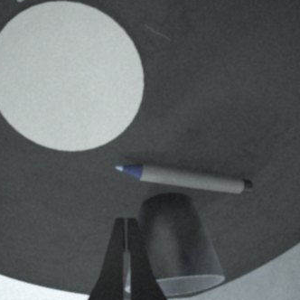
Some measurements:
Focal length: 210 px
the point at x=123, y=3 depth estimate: 84mm
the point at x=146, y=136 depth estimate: 141mm
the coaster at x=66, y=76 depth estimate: 104mm
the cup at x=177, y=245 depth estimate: 137mm
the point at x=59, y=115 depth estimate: 120mm
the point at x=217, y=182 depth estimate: 162mm
